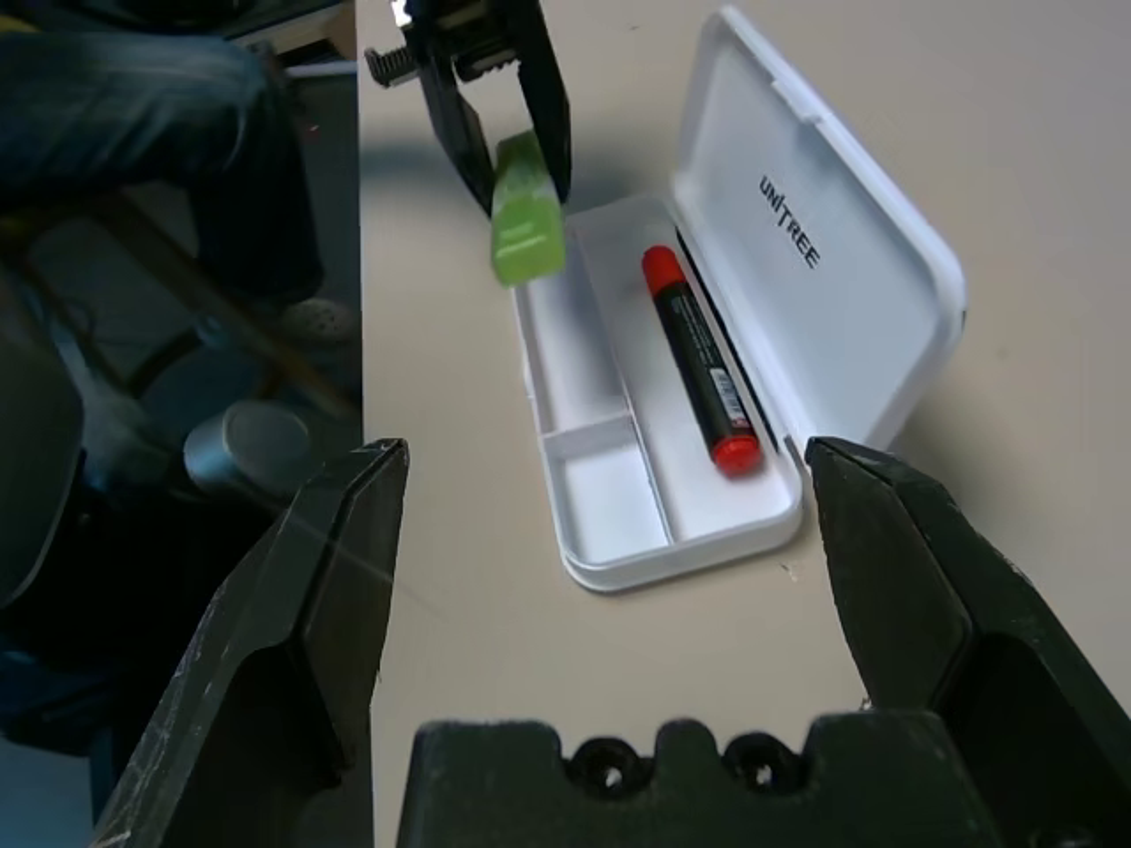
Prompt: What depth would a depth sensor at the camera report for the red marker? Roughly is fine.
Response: Somewhere near 0.27 meters.

